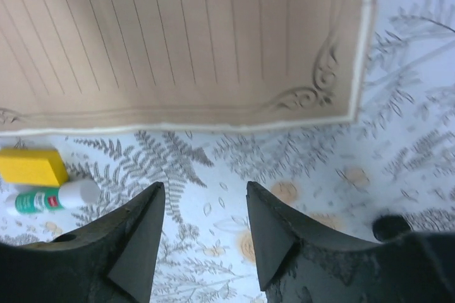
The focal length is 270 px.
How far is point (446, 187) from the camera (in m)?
0.156
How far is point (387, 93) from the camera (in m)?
0.135
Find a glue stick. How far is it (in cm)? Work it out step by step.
Pixel: (76, 194)
Edge pixels: (50, 187), (55, 209)
Span in the image = √((55 - 50)² + (209 - 187)²) = 23 px
Actual span ≈ 1.7 cm
Depth = focal length · actual span / span in the image = 270 · 1.7 / 23 = 20.0 cm
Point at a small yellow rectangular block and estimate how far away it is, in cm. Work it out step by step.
Pixel: (28, 166)
Edge pixels: (29, 183), (30, 149)
Span in the image = √((30 - 29)² + (183 - 149)²) = 34 px
Actual span ≈ 2.7 cm
Depth = focal length · actual span / span in the image = 270 · 2.7 / 34 = 21.4 cm
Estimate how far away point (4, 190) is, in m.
0.237
